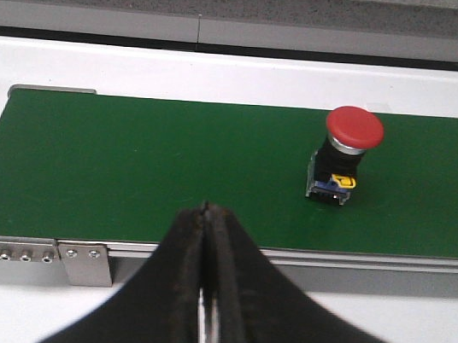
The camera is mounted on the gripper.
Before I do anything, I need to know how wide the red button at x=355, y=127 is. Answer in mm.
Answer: Close to 39 millimetres.
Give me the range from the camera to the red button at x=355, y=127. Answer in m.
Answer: Roughly 0.293 metres.
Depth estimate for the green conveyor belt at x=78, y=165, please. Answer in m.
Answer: Approximately 0.333 metres.
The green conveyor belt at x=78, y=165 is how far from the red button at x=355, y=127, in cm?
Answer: Straight line: 21.1 centimetres.
